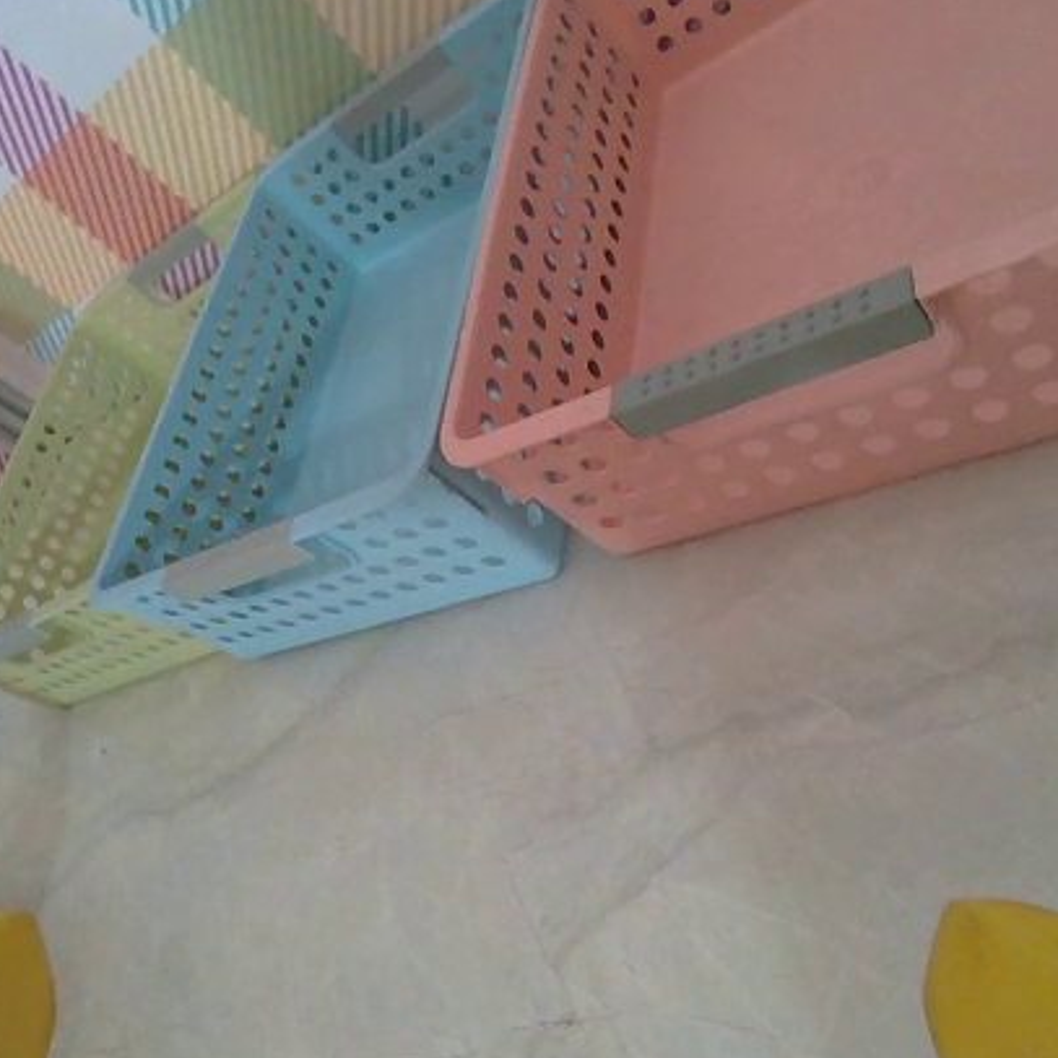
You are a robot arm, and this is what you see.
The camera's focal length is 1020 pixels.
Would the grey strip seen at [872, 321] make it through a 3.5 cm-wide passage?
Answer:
Yes
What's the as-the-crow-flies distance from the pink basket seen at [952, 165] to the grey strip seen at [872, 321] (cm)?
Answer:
That's roughly 15.7 cm.
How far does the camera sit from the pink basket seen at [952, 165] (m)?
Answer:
0.339 m.
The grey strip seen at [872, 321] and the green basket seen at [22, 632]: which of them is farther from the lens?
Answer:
That would be the green basket.
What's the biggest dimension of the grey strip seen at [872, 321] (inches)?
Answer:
My estimate is 3.0 in.
